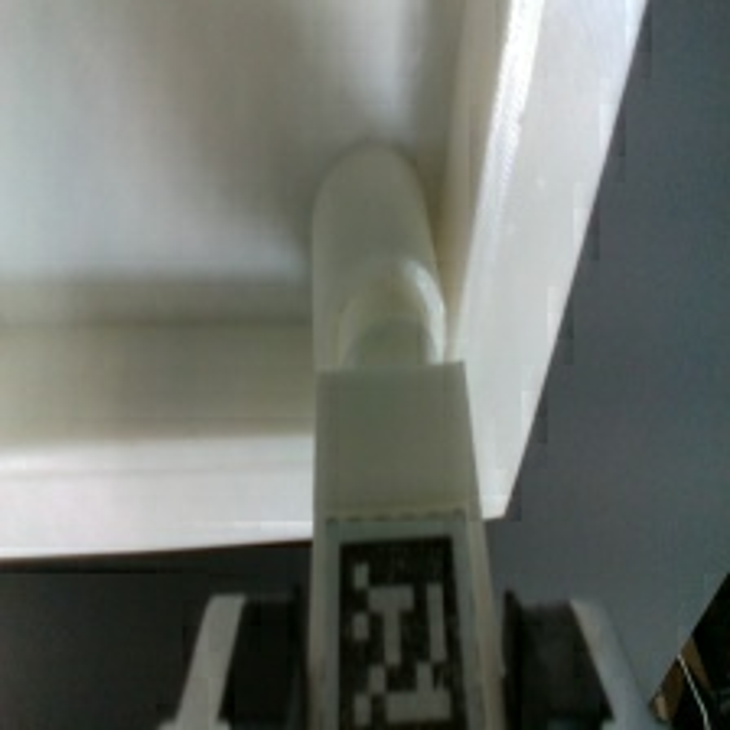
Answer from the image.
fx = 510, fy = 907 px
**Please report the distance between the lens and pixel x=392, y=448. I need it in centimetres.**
Pixel x=392, y=448 sits about 8.7 centimetres away.

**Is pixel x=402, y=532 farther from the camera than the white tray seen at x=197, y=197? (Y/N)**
N

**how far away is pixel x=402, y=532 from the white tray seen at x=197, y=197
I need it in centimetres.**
They're about 8.1 centimetres apart.

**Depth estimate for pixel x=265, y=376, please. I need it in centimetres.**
Pixel x=265, y=376 sits about 14.4 centimetres away.

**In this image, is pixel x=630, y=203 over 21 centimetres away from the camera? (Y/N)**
N

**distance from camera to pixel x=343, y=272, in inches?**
It's 4.5 inches away.

